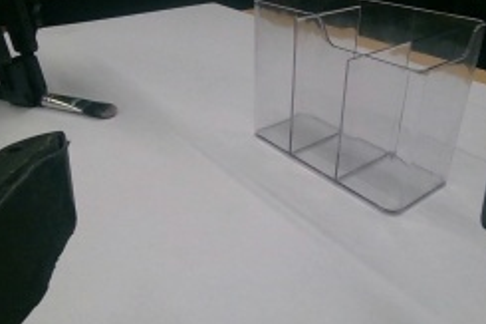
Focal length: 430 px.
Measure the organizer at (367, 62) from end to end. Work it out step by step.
Real span ≈ 13.2 cm
Edge pixels: (256, 81), (460, 120)
Apparent span = √((460 - 256)² + (120 - 81)²) = 208 px
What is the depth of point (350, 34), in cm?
29.1
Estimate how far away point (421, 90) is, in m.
0.208
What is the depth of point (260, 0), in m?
0.282
